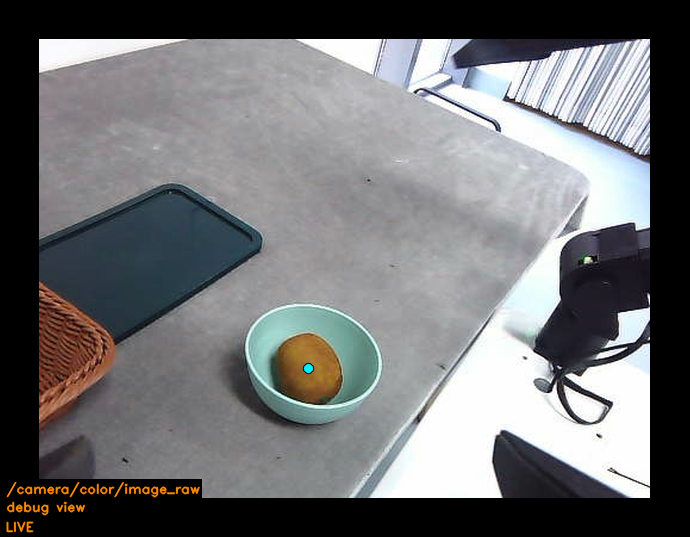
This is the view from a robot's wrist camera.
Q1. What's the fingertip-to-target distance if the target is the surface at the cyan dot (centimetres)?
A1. 34.5 cm

